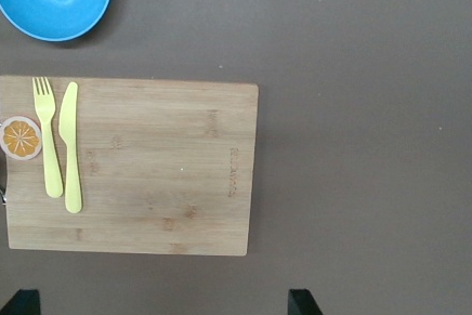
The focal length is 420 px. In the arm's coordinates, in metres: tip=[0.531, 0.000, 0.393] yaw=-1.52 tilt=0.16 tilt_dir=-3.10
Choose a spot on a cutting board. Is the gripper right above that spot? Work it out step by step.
Cutting board: pixel (165, 146)
Spot straight below the gripper: (183, 113)
Offset right in the image ≈ -0.025 m
Offset up in the image ≈ -0.042 m
Image right, in the arm's axes = (cos(yaw), sin(yaw)) = (cos(-1.52), sin(-1.52)) = (0.051, -0.999)
Image up, in the arm's axes = (-sin(yaw), cos(yaw)) = (0.999, 0.051)
Move = offset right × image right + offset up × image up = -0.025 × (0.051, -0.999) + (-0.042) × (0.999, 0.051) = (-0.043, 0.023) m
Target = tip + move = (0.531, 0.000) + (-0.043, 0.023) = (0.488, 0.023) m
Distance to move = √((-0.043)² + 0.023²) = 0.049 m
Lined up (within 0.02 m)? 0.049 ≥ 0.02, so no
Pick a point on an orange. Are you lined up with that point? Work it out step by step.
Orange: pixel (18, 132)
Spot straight below the gripper: (183, 113)
Offset right in the image ≈ -0.211 m
Offset up in the image ≈ -0.017 m
Image right, in the arm's axes = (cos(yaw), sin(yaw)) = (cos(-1.52), sin(-1.52)) = (0.051, -0.999)
Image up, in the arm's axes = (-sin(yaw), cos(yaw)) = (0.999, 0.051)
Move = offset right × image right + offset up × image up = -0.211 × (0.051, -0.999) + (-0.017) × (0.999, 0.051) = (-0.028, 0.210) m
Target = tip + move = (0.531, 0.000) + (-0.028, 0.210) = (0.503, 0.210) m
Distance to move = √((-0.028)² + 0.210²) = 0.212 m
Lined up (within 0.02 m)? 0.212 ≥ 0.02, so no
